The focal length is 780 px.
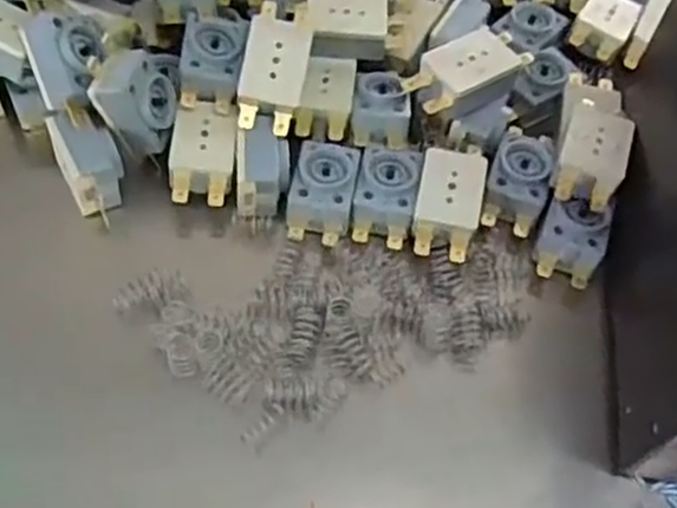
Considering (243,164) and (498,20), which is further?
(498,20)

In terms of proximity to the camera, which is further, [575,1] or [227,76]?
[575,1]

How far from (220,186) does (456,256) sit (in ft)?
0.34

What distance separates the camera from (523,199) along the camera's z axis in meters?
0.34

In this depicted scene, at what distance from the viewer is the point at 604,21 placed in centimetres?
39.7

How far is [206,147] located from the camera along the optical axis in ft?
1.09

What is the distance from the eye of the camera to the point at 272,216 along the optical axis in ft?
1.09

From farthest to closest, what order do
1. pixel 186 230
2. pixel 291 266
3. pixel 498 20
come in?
pixel 498 20
pixel 186 230
pixel 291 266

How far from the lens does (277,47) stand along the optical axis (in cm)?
33.1

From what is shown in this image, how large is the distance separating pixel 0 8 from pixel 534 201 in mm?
244

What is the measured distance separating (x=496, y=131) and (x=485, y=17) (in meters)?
0.08

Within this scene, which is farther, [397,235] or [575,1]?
[575,1]

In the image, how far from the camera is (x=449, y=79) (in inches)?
12.99

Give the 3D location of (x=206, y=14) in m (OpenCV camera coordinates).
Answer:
(-0.059, -0.108, 0.351)

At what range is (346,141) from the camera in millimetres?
347

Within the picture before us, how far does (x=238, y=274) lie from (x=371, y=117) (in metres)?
0.09

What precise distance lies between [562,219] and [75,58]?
21.2 cm

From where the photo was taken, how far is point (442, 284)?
12.60 inches

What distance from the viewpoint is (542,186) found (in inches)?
13.26

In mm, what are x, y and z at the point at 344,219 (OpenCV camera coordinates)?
(2, -15, 330)

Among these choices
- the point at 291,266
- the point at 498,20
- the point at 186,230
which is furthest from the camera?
the point at 498,20

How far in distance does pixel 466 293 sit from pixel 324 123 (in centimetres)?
10.0

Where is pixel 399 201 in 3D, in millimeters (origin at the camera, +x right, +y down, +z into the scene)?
(26, -22, 328)
